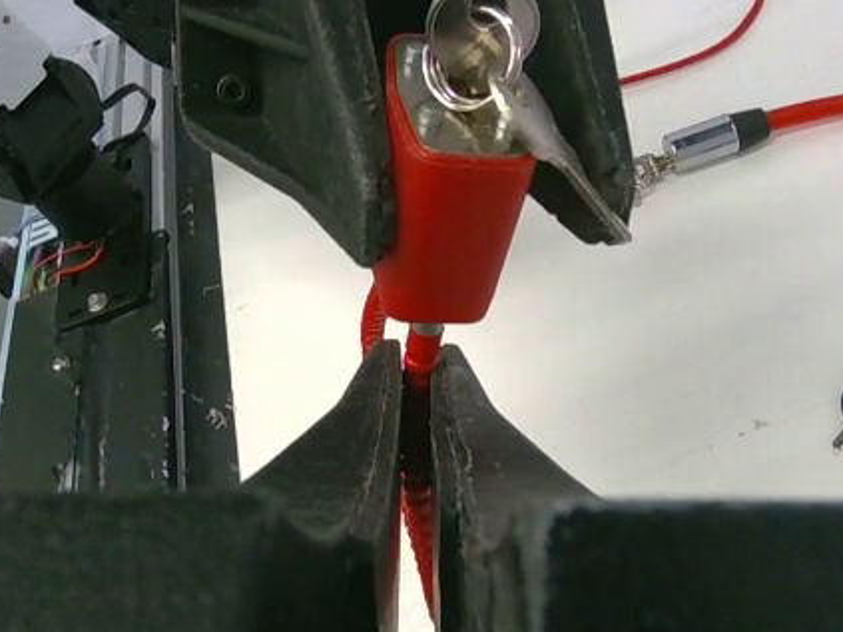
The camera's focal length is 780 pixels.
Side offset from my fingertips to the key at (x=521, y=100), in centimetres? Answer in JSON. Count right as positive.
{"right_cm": 1.3}
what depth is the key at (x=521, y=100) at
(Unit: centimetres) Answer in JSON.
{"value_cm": 9.9}
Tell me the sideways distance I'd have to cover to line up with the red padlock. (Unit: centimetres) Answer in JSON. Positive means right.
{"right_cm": 0.6}
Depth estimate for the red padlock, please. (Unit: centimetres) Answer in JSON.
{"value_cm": 9.6}
